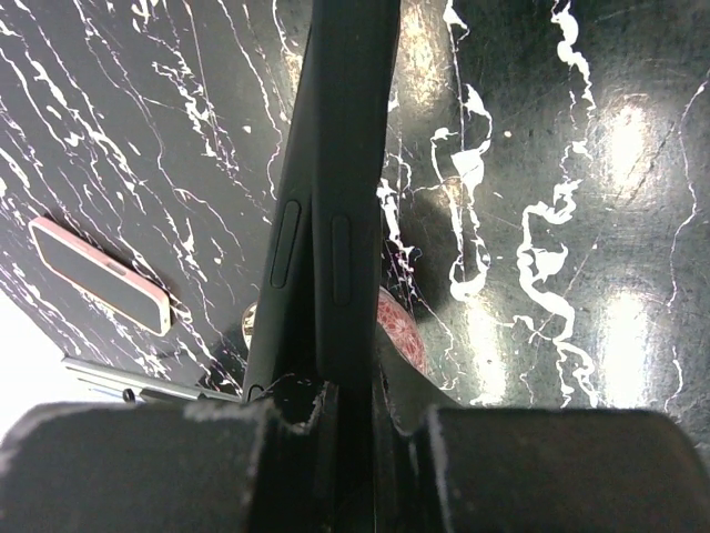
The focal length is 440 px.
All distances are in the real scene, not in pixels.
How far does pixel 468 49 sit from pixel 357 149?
119 millimetres

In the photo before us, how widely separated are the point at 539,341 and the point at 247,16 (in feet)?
0.738

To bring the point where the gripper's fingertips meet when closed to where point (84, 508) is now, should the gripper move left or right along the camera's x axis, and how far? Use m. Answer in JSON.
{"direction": "left", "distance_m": 0.017}

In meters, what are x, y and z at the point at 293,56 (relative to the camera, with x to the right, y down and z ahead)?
(-0.030, -0.099, 0.199)

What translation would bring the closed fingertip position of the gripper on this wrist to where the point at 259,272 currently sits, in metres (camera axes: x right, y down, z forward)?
(-0.072, -0.018, 0.169)

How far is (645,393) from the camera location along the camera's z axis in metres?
0.240

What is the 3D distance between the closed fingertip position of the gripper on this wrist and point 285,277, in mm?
64

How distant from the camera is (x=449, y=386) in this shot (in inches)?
12.27

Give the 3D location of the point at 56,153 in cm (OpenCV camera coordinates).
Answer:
(-23.4, -9.0, 33.1)

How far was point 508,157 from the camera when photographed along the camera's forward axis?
0.613ft

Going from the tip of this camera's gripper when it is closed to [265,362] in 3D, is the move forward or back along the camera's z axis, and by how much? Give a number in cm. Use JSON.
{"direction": "back", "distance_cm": 5.5}

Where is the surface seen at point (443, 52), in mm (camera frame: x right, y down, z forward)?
(33, -86, 171)

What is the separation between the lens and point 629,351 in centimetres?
22.6

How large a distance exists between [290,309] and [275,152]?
16.9 cm

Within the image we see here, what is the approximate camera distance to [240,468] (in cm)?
3.6

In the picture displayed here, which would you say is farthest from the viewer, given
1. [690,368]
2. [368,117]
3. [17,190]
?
[17,190]

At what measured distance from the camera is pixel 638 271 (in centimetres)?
19.5

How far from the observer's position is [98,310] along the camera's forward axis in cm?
50.2

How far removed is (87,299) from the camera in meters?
0.492

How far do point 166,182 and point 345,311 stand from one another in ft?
0.843

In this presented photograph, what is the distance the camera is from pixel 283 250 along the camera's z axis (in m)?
0.089

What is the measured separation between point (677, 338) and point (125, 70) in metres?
0.326

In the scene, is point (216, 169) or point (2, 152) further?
point (2, 152)

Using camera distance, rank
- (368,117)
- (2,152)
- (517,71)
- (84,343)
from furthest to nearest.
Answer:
(84,343) → (2,152) → (517,71) → (368,117)

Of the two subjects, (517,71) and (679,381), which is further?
(679,381)

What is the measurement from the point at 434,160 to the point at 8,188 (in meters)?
0.413

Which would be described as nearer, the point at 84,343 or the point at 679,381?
the point at 679,381
